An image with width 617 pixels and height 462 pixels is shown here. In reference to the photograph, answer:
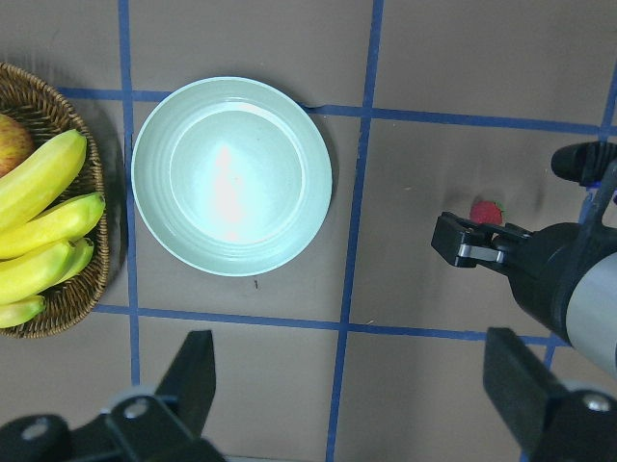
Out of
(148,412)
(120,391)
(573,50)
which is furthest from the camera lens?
(120,391)

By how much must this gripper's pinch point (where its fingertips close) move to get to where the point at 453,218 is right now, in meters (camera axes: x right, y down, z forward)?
(0.101, -0.047, 0.209)

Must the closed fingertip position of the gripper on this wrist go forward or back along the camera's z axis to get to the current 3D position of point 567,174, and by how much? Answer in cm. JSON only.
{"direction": "forward", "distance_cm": 15.2}

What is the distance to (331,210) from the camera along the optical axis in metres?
0.474

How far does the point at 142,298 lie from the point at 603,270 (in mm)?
440

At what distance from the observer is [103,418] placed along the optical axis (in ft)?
0.317

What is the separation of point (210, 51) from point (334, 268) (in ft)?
0.829

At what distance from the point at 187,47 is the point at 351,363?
0.381m

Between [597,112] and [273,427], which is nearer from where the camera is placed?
[597,112]

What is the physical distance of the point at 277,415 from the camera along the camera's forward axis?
54.4cm

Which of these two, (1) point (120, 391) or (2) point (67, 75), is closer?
(2) point (67, 75)

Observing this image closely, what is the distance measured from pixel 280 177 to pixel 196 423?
1.158ft

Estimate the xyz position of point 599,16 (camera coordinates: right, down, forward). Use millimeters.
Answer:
(266, -201, 422)

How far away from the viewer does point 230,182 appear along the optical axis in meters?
0.460

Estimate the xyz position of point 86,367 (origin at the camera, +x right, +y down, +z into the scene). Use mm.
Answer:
(-271, 162, 530)

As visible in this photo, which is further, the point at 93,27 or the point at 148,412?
the point at 93,27

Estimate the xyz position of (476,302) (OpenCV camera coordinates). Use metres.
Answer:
(0.178, 0.081, 0.500)

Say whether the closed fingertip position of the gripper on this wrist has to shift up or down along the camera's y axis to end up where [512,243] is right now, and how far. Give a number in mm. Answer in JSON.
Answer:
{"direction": "up", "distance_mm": 28}

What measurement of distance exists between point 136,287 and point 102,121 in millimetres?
180

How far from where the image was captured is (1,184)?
15.43 inches

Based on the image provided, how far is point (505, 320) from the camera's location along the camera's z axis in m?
0.505

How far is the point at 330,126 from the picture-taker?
45.1 centimetres

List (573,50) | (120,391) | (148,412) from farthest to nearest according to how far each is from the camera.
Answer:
(120,391), (573,50), (148,412)

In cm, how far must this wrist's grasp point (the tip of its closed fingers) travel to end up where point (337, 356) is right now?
37.8

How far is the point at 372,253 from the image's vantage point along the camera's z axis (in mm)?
487

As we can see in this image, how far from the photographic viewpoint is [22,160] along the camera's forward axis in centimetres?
41.2

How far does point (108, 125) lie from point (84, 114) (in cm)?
2.6
